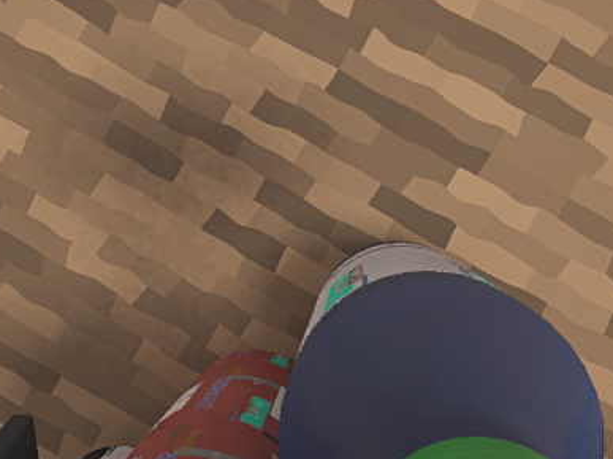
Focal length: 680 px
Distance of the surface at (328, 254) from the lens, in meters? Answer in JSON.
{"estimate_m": 0.250}
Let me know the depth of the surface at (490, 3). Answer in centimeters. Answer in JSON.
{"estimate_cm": 24.2}
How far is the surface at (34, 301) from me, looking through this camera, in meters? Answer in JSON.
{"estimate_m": 0.259}
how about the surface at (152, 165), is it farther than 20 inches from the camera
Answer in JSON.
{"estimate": false}
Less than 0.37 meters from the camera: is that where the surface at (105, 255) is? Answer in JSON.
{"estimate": true}
